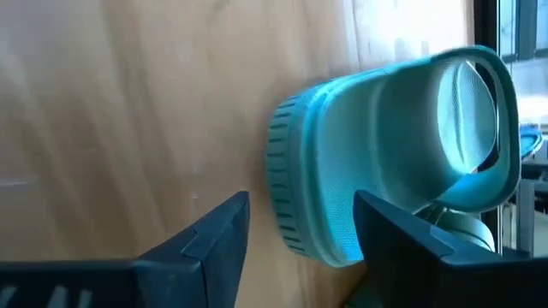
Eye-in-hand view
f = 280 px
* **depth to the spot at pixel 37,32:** 2.8 in.
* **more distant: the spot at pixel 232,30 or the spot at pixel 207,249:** The spot at pixel 232,30.
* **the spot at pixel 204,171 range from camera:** 4.1 in.
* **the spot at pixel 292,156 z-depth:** 4.7 in.
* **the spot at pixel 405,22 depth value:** 8.4 in.
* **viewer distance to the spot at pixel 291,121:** 4.7 in.
